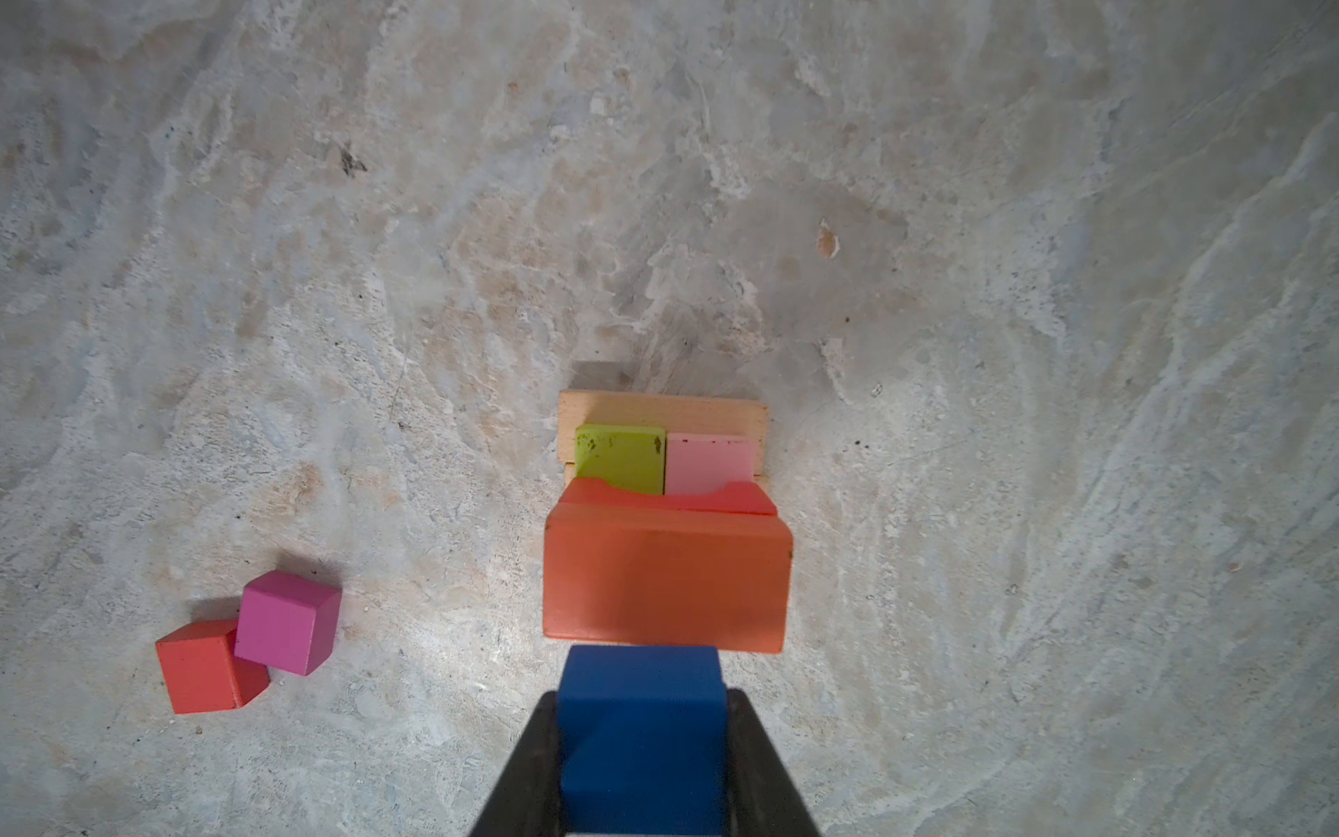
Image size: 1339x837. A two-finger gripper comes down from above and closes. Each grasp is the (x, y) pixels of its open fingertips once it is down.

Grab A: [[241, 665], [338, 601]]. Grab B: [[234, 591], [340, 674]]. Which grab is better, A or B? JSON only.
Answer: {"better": "B", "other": "finger_hits_object"}

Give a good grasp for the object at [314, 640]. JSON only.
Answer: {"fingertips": [[225, 564], [315, 701]]}

